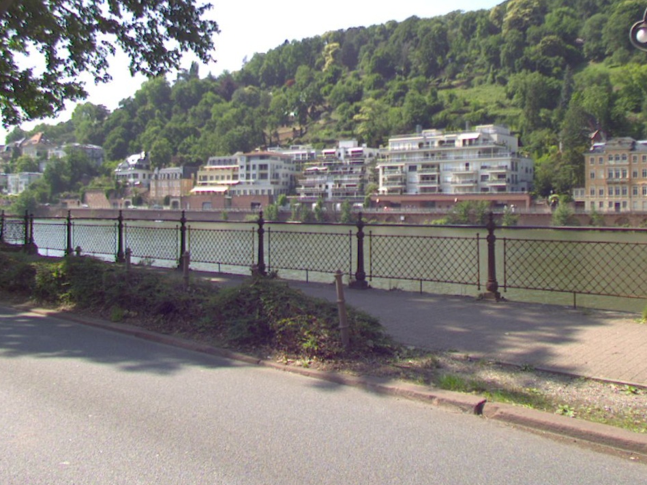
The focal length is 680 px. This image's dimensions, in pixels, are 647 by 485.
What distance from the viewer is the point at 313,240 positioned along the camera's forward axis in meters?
12.7

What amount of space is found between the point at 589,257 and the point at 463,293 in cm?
233

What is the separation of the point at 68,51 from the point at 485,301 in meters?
21.0

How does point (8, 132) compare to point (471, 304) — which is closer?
point (471, 304)

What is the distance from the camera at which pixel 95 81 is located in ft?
80.3

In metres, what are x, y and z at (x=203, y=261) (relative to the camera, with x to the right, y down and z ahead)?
(-2.57, 0.40, 14.63)

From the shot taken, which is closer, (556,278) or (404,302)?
(556,278)

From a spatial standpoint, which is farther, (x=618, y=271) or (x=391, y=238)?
(x=391, y=238)

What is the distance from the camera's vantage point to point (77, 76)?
25184 millimetres

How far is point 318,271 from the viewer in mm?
12579

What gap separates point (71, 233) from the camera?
18277 mm

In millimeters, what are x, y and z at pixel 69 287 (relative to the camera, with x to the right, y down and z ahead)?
(-3872, 656, 10381)

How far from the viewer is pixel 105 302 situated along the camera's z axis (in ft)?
31.6

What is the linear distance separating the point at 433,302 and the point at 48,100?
24477mm

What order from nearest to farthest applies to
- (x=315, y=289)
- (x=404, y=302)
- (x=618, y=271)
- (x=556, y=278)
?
(x=618, y=271), (x=556, y=278), (x=404, y=302), (x=315, y=289)

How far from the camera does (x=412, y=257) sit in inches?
443

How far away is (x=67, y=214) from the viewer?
1830 cm

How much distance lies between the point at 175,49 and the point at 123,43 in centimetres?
186

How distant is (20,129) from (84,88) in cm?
596

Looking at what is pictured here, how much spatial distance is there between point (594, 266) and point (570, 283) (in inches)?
15.7

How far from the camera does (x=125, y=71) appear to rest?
2363cm

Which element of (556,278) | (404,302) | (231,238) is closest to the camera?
(556,278)

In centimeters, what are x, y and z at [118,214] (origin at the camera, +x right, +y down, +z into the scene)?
(-506, -68, 1670)
